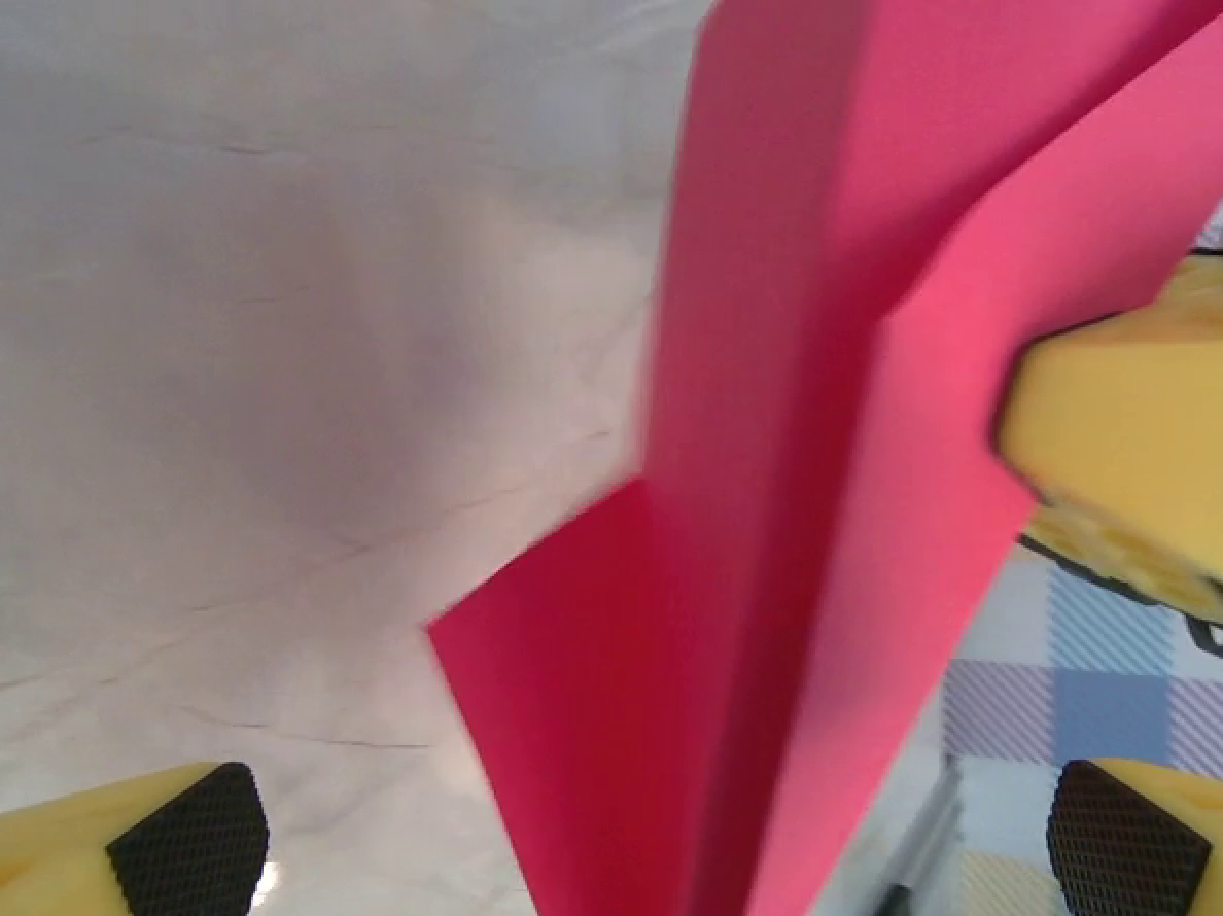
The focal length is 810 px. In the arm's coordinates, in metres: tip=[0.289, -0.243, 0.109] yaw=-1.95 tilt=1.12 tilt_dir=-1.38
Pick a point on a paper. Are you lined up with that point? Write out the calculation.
Paper: pixel (921, 190)
Where the gripper would land, going straight down: (186, 718)
Gap right in the picture ≈ 0.011 m
Gap up in the picture ≈ 0.069 m
Picture right, in the arm's axes = (cos(yaw), sin(yaw)) = (cos(-1.95), sin(-1.95)) = (-0.370, -0.929)
Picture up, in the arm's axes = (-sin(yaw), cos(yaw)) = (0.929, -0.370)
Move = gap right × picture right + gap up × picture up = 0.011 × (-0.370, -0.929) + 0.069 × (0.929, -0.370) = (0.060, -0.036) m
New position = tip + move = (0.289, -0.243) + (0.060, -0.036) = (0.349, -0.279) m
Length of the move = √(0.060² + (-0.036)²) = 0.070 m
Lined up (within 0.02 m)? 0.070 ≥ 0.02, so no
